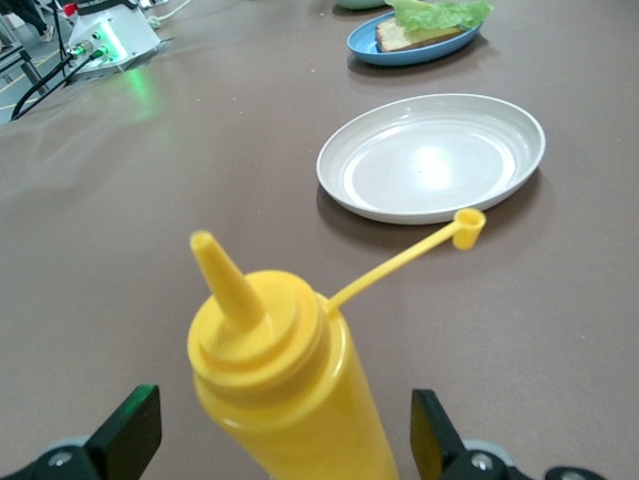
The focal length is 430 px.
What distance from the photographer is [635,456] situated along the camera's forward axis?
198 mm

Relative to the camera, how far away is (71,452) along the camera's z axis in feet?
0.35

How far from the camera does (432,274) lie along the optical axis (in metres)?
0.31

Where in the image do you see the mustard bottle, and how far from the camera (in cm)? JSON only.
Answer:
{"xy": [294, 389], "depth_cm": 10.5}

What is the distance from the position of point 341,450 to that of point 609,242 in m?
0.26

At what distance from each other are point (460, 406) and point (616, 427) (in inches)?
2.87

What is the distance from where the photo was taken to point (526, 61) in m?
0.52

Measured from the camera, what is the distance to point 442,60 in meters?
0.58

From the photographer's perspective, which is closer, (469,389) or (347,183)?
(469,389)

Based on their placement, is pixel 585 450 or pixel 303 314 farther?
pixel 585 450

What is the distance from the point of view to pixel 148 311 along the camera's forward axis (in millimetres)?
350

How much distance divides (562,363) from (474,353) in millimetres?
46

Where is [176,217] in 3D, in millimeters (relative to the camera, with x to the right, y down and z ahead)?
(-149, -24, 446)

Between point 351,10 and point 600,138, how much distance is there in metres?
0.65

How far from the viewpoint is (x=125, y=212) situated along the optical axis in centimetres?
47.7

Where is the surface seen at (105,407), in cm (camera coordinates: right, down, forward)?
(-14.6, 11.5, 28.9)

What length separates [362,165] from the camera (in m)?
0.42

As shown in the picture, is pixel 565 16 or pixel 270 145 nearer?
pixel 270 145
